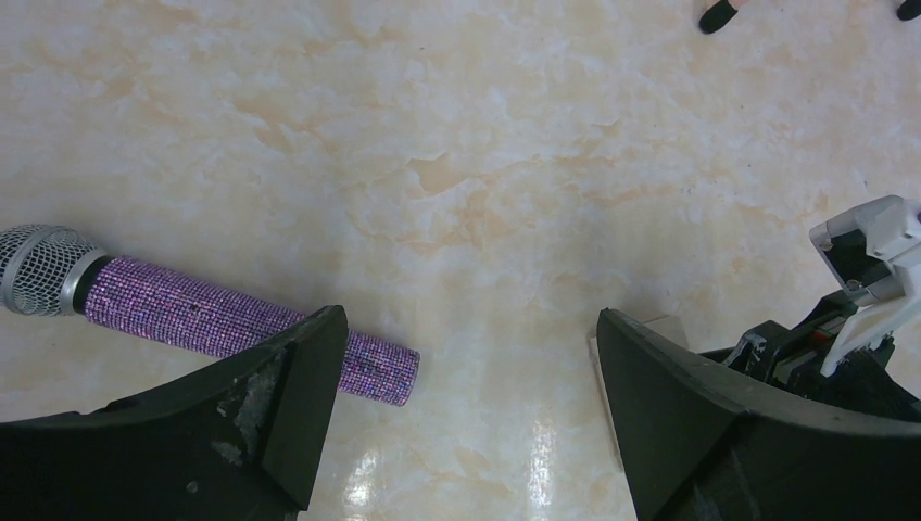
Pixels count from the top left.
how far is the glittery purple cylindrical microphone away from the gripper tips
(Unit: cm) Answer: Approx. 20.1 cm.
